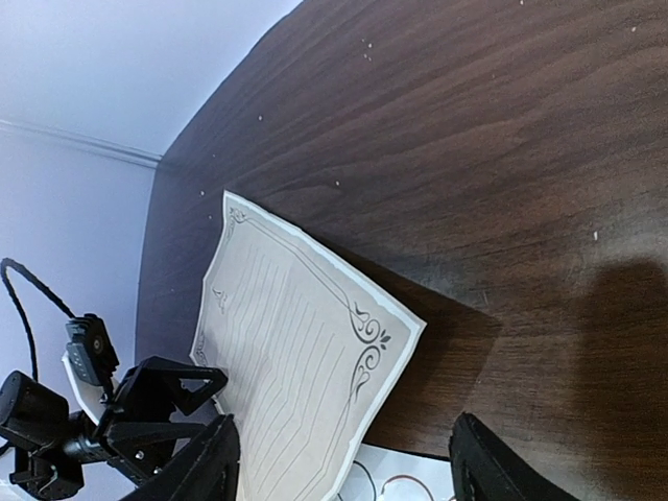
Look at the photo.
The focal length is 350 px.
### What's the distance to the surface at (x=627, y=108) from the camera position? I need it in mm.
approx. 95 millimetres

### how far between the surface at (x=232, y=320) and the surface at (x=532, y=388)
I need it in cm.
approx. 24.0 centimetres

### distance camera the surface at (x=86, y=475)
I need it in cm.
approx. 52.3 centimetres

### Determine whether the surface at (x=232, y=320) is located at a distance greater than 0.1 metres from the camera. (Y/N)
Y

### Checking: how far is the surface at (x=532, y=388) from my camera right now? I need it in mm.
approx. 111 millimetres

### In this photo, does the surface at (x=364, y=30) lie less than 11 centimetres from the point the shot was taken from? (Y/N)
N

